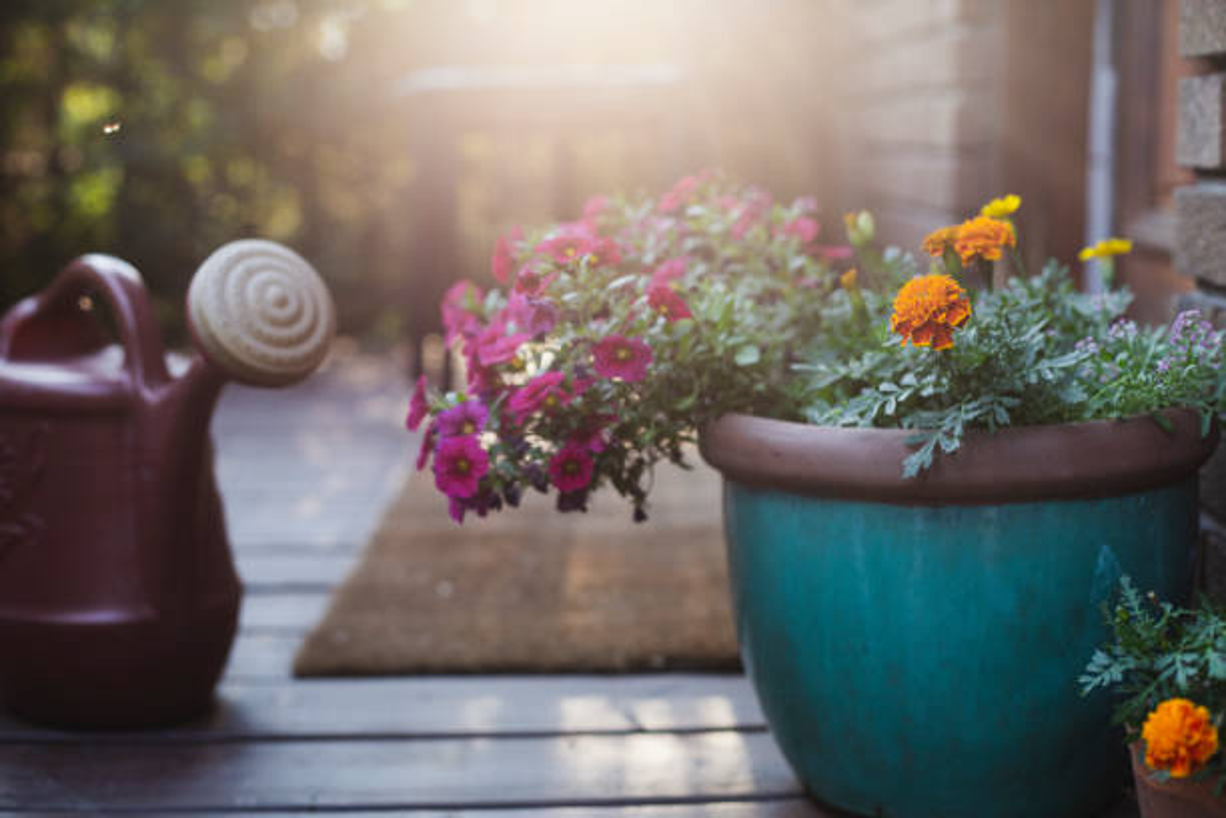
closer one (the petunia flower cluster, the yellow marigold near 1178,738) ... the yellow marigold
depth to the doormat near 535,588 ... 2.32 m
the marigold flower near 930,311 observed depth ... 1.40 m
the terracotta pot rim z-depth ... 1.45 m
